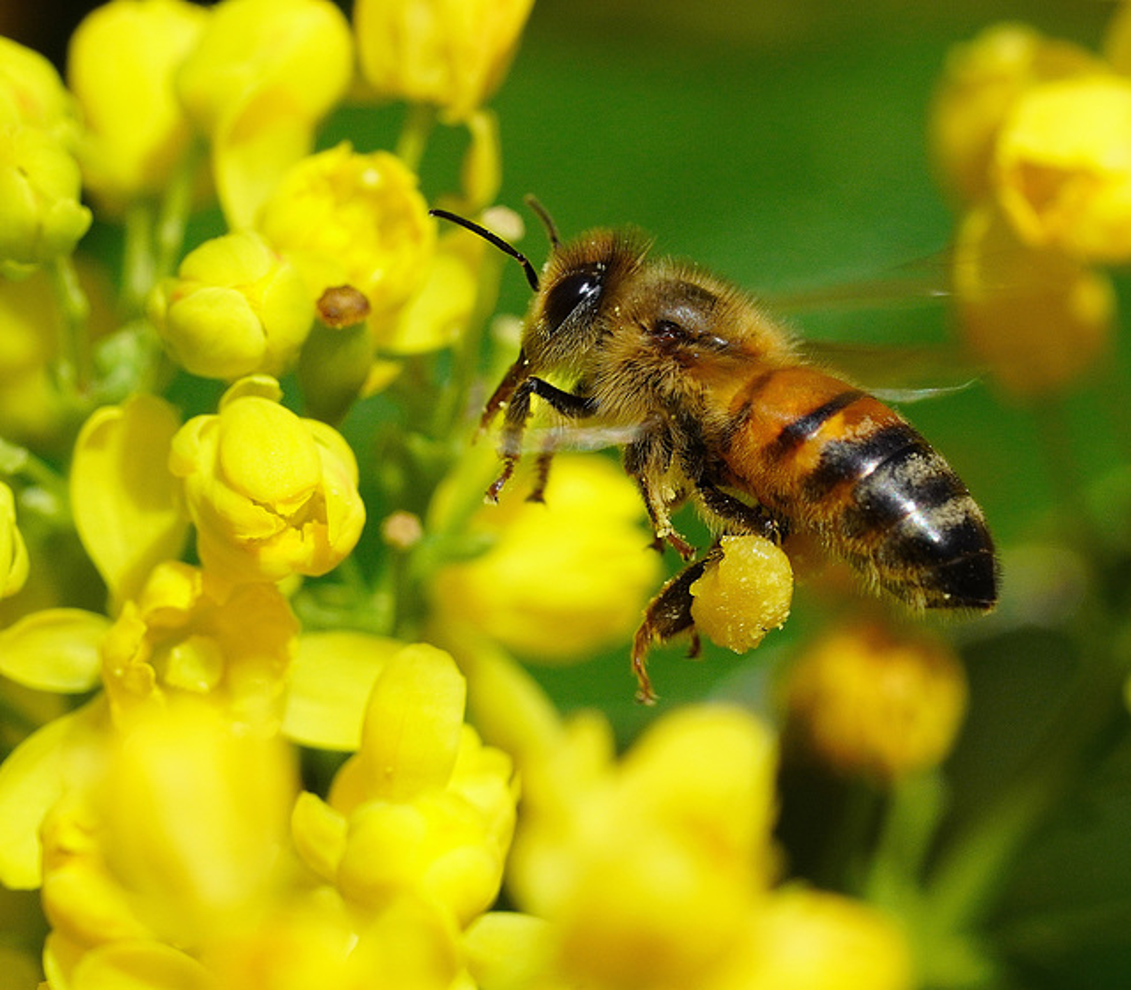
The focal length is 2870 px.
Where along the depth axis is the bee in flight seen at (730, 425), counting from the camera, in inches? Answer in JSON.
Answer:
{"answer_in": 2.8}
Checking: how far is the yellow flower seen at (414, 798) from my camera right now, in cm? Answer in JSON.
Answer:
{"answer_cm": 6.4}
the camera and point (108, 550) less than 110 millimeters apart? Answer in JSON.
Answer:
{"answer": true}
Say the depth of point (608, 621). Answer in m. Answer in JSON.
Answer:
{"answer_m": 0.081}
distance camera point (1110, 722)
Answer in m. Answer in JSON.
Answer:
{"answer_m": 0.083}
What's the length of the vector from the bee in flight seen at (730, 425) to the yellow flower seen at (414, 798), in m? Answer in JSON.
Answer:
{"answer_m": 0.013}
